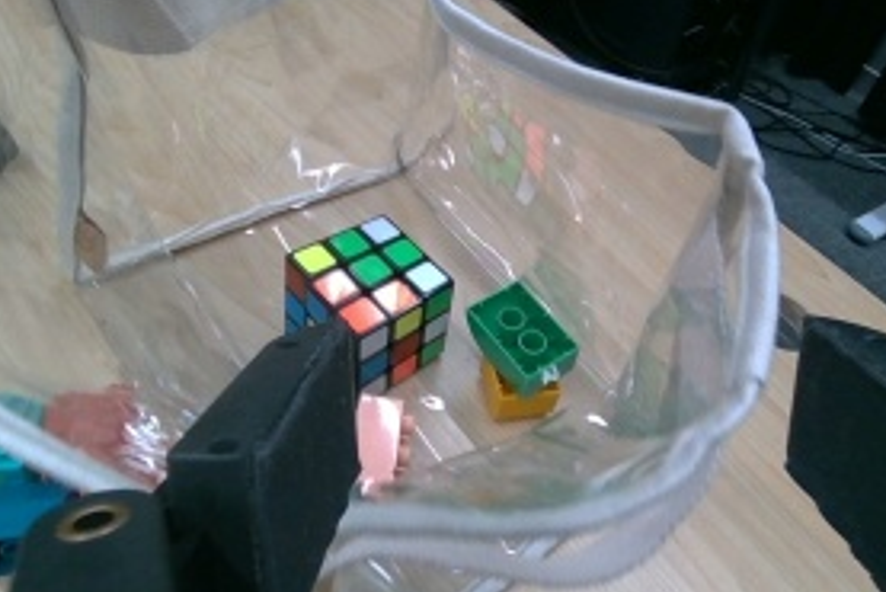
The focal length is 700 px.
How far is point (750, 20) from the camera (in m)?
1.795
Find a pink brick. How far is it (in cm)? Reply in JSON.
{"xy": [385, 443], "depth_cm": 29.4}
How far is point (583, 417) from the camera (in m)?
0.354
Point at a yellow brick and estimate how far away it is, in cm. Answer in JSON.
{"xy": [516, 398], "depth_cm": 32.8}
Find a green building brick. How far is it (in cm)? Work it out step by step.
Location: (522, 328)
Opposite edges: (488, 296), (555, 382)
Size in the image = sqrt((555 - 488)^2 + (382 - 296)^2) = 109 px
Physical size ≈ 5.3 cm
Depth = focal length * physical size / size in the image = 700 * 5.3 / 109 = 34.0 cm
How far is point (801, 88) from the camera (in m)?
2.007
